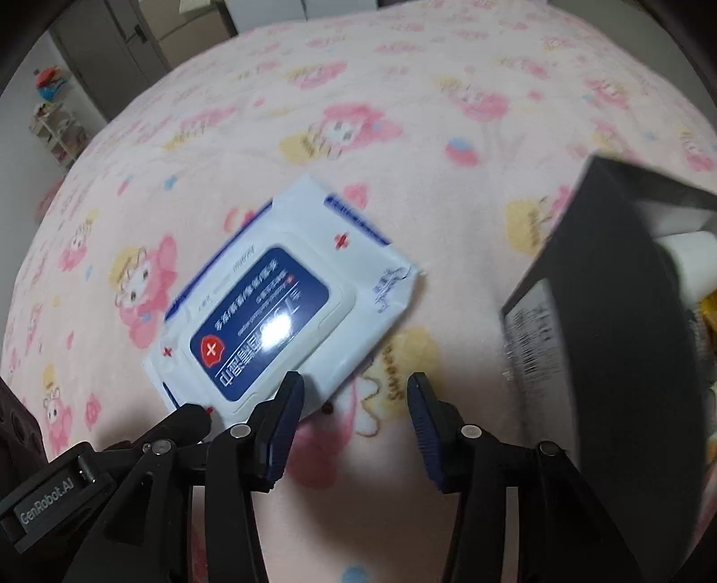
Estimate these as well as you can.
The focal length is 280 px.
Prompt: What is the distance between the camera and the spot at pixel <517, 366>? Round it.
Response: Around 11 cm.

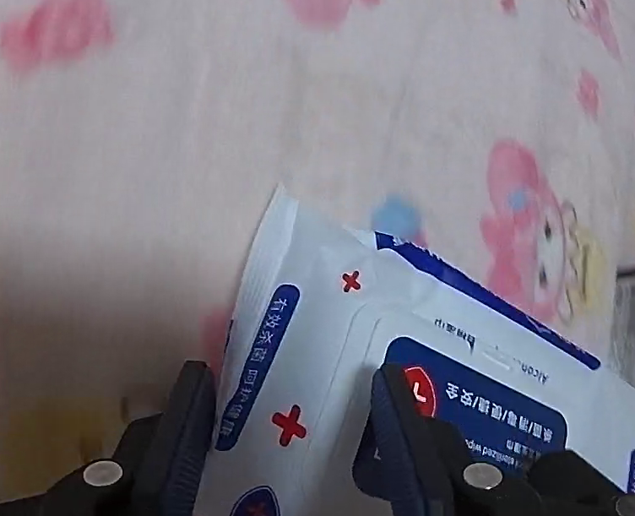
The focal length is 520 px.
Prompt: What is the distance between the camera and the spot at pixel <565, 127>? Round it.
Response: Around 22 cm.

